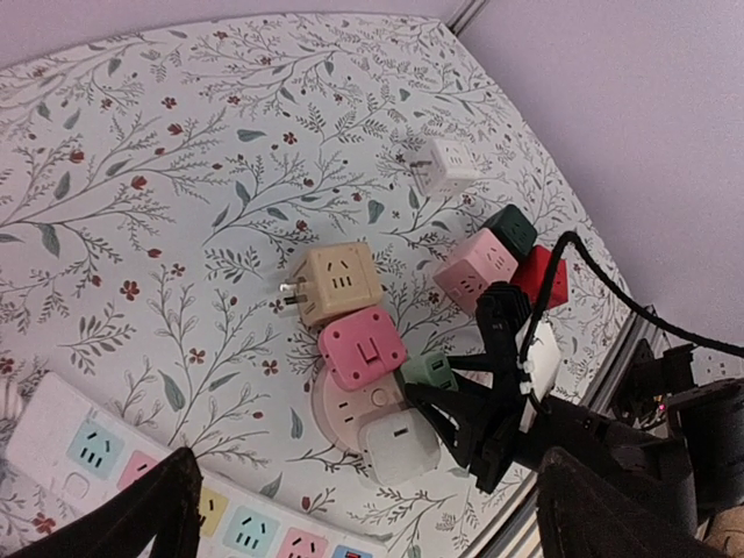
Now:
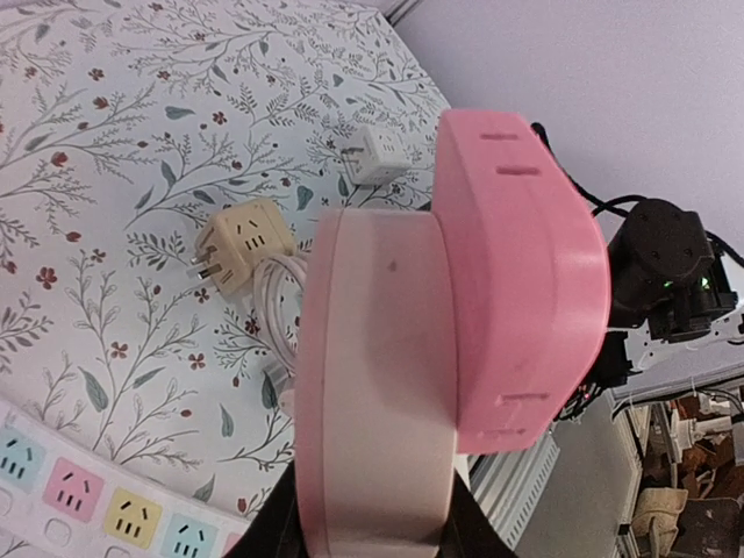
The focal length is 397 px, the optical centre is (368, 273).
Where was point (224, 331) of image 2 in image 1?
[297, 340]
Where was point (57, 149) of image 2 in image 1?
[136, 173]
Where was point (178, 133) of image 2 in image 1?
[250, 154]
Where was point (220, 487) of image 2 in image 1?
[286, 485]
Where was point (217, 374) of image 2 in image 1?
[289, 380]
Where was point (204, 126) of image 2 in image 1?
[275, 146]
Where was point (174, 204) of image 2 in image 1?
[249, 221]
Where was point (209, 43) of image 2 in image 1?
[276, 67]
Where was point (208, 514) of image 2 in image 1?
[272, 509]
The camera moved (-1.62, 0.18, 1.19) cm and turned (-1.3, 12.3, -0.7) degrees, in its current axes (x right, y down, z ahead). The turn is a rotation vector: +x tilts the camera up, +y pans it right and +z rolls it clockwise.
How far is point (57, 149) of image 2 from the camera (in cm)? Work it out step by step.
Match in image 1: (136, 173)
Lens distortion: too large to triangulate
Depth by eye ~ 25.6 cm
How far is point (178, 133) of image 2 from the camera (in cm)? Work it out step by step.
Match in image 1: (250, 154)
Lens distortion: too large to triangulate
Depth by eye ~ 33.9 cm
